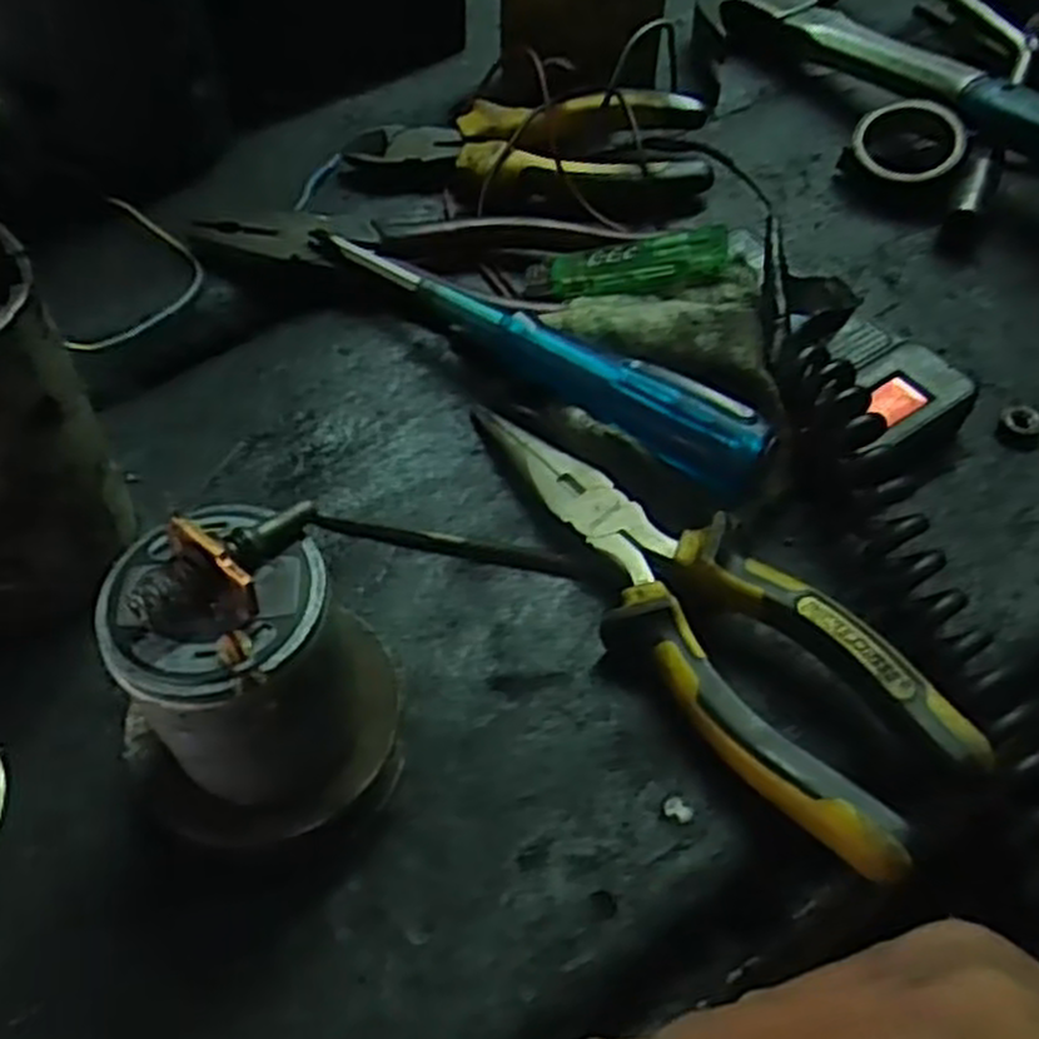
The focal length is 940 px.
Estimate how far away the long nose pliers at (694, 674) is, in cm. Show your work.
Edge pixels: (474, 409), (898, 878)
Physical span across the view: about 18.9 cm
Span in pixels = sqrt((898 - 474)^2 + (878 - 409)^2) = 632 px
Depth = focal length * physical span / span in pixels = 940 * 18.9 / 632 = 28.1 cm
